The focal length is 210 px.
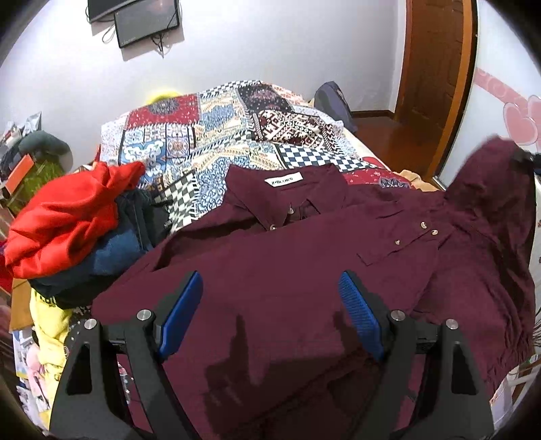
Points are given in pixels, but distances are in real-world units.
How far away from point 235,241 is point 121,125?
1.878 feet

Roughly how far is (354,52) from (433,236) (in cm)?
177.3

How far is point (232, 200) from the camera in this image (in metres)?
0.259

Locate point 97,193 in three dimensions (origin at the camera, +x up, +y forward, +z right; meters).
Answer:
(0.029, 0.177, -0.202)

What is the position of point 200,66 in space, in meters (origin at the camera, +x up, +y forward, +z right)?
(0.990, 1.029, -0.463)

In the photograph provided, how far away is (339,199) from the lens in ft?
1.005

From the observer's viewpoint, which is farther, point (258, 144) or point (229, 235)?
point (258, 144)

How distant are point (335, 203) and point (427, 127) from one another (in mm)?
1882

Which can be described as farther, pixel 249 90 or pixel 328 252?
pixel 249 90

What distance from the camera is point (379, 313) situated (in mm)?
72

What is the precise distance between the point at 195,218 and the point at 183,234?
0.066m

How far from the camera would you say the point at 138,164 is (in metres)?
0.297

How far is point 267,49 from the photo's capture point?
1.081m

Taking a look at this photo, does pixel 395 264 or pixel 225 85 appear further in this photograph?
pixel 225 85

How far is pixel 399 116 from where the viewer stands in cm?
165.7

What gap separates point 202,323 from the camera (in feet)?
0.582

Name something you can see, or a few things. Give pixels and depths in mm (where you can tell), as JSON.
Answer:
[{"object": "maroon shirt", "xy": [287, 264], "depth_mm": 231}, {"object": "red garment", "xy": [68, 217]}]

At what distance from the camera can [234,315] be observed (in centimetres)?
18.2
